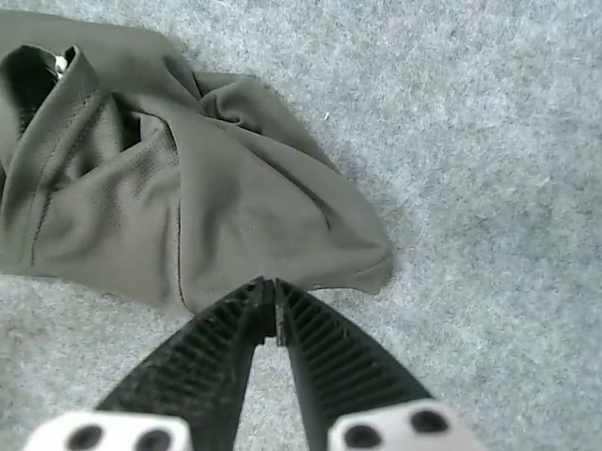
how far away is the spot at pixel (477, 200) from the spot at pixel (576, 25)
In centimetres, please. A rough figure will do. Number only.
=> 9
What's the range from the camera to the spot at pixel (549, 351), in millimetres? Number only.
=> 214
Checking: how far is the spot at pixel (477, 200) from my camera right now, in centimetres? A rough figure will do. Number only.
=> 20
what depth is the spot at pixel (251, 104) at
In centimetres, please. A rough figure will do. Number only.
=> 19
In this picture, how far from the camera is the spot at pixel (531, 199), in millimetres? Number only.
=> 202
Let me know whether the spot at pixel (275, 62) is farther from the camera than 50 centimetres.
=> no
